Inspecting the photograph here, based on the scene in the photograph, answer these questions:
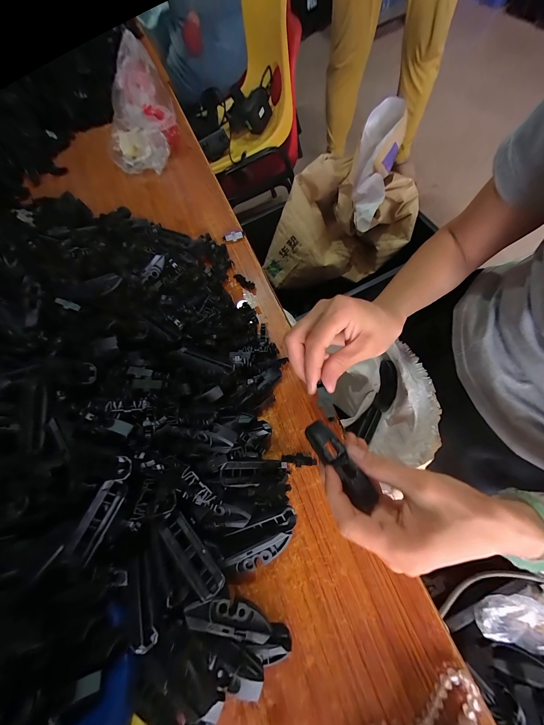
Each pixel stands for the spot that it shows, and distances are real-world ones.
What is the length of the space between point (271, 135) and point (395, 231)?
1.624 ft

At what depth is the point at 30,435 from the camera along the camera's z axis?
0.812 feet

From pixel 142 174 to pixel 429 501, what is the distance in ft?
2.201

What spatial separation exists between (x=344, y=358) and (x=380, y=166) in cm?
70.4

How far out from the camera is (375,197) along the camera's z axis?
0.687 meters

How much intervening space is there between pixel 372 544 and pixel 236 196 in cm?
97.5

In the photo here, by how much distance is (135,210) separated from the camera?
45.0cm

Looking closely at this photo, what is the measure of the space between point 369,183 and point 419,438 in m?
0.696

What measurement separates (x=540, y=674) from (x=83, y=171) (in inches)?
47.48

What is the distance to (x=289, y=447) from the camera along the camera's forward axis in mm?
270

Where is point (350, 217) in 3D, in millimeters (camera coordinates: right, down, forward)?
(216, -400, 701)

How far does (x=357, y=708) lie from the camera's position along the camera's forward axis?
196 mm

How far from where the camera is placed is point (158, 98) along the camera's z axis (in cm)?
48.0

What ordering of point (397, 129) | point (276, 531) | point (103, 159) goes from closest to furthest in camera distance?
point (276, 531)
point (103, 159)
point (397, 129)

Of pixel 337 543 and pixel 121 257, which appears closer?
pixel 337 543

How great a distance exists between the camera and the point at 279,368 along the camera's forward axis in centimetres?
29.5

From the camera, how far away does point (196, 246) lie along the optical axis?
1.271 feet

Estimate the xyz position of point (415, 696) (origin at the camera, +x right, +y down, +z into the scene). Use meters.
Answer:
(0.110, 0.255, 0.194)

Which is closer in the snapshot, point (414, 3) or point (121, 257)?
point (121, 257)

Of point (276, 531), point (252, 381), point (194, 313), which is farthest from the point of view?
point (194, 313)

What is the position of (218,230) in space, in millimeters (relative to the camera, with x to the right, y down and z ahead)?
(-86, -211, 404)

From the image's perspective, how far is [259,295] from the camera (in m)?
0.347
